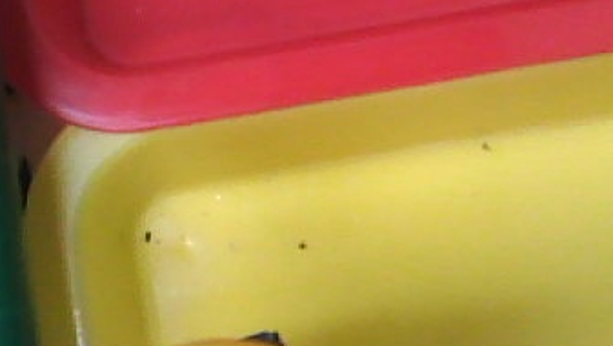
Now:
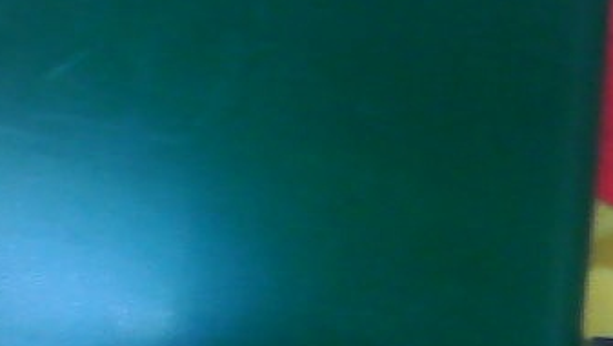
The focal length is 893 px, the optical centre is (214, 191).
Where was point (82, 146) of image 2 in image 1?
out of view
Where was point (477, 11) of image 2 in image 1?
out of view
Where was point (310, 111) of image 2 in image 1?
out of view
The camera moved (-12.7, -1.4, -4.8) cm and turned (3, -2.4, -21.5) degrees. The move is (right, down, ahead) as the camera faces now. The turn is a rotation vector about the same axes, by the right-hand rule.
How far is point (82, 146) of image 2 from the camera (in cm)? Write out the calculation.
Match in image 1: out of view, so can't triangulate
Depth by eye ≈ 21.9 cm
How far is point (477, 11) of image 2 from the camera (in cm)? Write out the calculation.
Match in image 1: out of view, so can't triangulate
Depth by eye ≈ 23.0 cm
